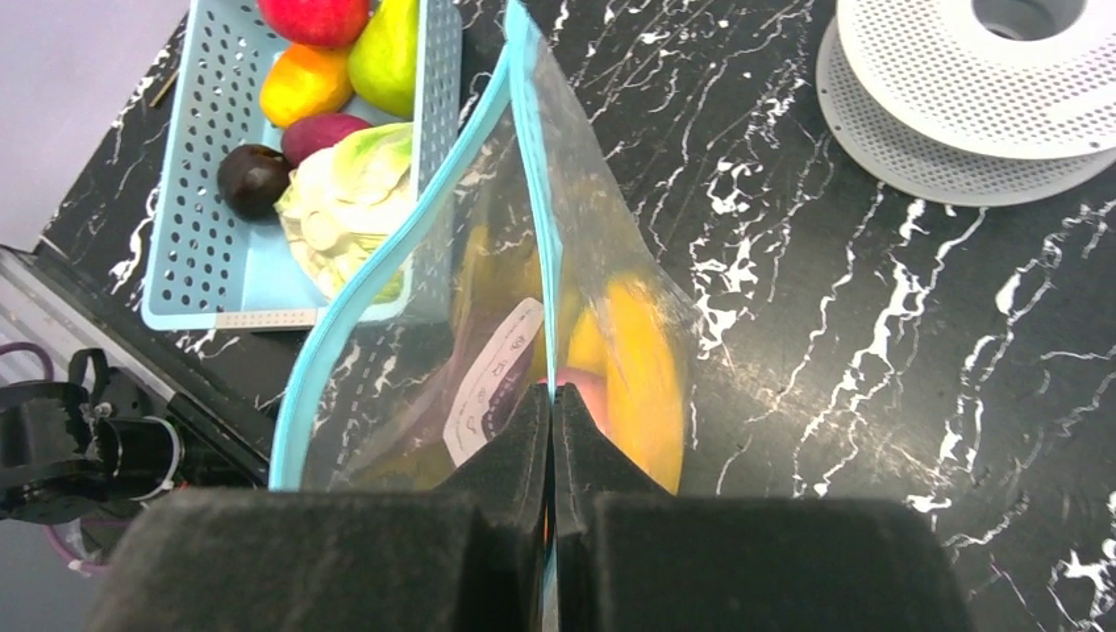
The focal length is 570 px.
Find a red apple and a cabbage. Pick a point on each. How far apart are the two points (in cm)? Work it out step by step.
Red apple: at (334, 29), depth ≈ 40.8 cm
Cabbage: at (342, 207), depth ≈ 38.1 cm
Difference across the image ≈ 13.5 cm
Depth difference = 40.8 - 38.1 = 2.7 cm
Distance = √(difference across the image² + depth difference²) = √(13.5² + 2.7²) = 13.8 cm
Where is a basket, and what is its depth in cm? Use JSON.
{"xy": [227, 282], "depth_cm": 46.7}
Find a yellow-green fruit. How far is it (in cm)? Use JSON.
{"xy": [384, 49], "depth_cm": 41.7}
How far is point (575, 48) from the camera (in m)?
0.457
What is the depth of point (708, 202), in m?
0.406
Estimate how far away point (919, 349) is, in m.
0.355
